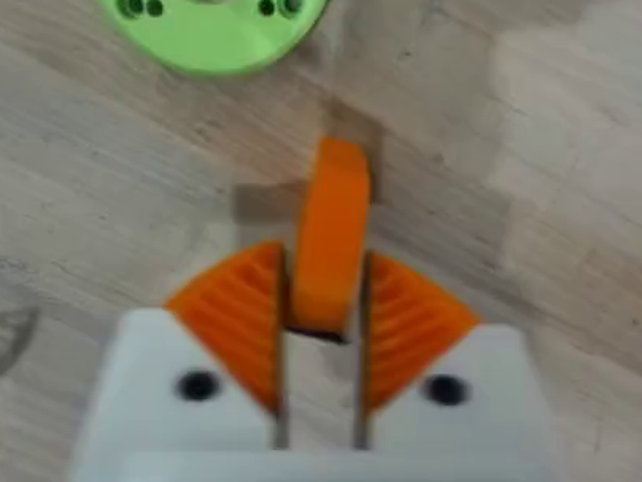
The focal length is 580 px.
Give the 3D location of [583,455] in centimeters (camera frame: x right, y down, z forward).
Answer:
(13.5, 11.1, 30.4)

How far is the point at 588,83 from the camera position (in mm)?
236

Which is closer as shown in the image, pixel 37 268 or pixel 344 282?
pixel 344 282

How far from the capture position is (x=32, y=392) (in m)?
0.294

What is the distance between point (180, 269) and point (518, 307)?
0.158 metres

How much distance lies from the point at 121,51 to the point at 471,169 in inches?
6.01

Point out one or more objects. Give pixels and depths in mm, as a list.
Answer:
- disc [210, 0]: 217 mm

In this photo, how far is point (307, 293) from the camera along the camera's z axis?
0.182 m

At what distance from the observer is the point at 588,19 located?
0.227m

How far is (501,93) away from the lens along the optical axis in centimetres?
23.7

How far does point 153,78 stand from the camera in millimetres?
236

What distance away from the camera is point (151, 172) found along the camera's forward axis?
250 mm

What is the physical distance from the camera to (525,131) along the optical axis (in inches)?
9.57

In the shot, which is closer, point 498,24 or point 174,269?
point 498,24

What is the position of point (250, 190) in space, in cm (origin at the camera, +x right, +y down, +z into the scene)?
(-3.1, -2.2, 25.3)

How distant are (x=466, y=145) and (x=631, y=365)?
13.9 centimetres

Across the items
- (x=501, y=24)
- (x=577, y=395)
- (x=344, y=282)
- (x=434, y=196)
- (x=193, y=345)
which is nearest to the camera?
(x=193, y=345)

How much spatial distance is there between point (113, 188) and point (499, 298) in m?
0.182
